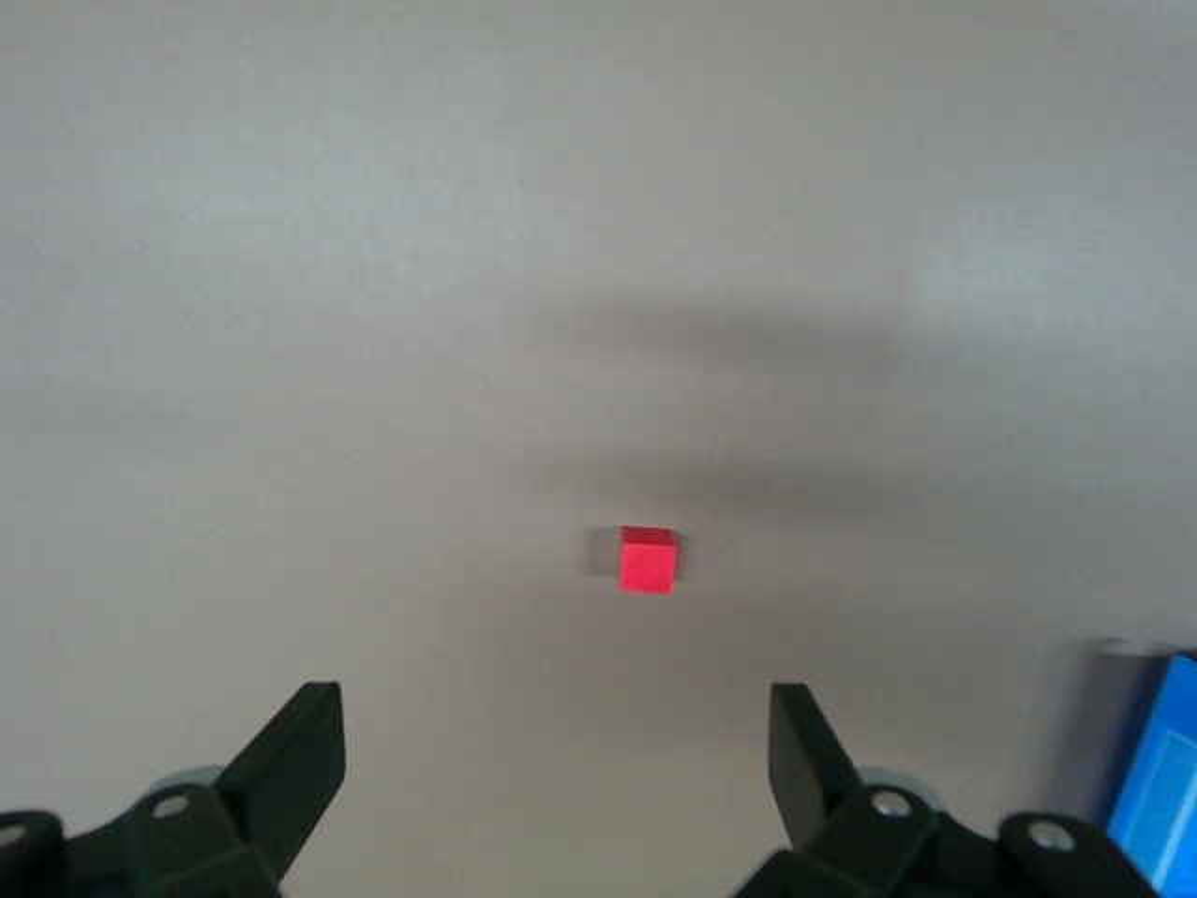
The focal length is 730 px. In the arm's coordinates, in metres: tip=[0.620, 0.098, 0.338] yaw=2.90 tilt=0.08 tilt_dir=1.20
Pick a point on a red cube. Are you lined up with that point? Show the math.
Red cube: at (646, 547)
Where the gripper would land: (594, 466)
Error right in the image ≈ 0.033 m
Error up in the image ≈ -0.052 m
Image right, in the arm's axes = (cos(yaw), sin(yaw)) = (cos(2.90), sin(2.90)) = (-0.971, 0.239)
Image up, in the arm's axes = (-sin(yaw), cos(yaw)) = (-0.239, -0.971)
Move = error right × image right + error up × image up = 0.033 × (-0.971, 0.239) + (-0.052) × (-0.239, -0.971) = (-0.020, 0.058) m
New position = tip + move = (0.620, 0.098) + (-0.020, 0.058) = (0.600, 0.156) m
Distance to move = √((-0.020)² + 0.058²) = 0.061 m
Lined up (within 0.02 m)? 0.061 ≥ 0.02, so no
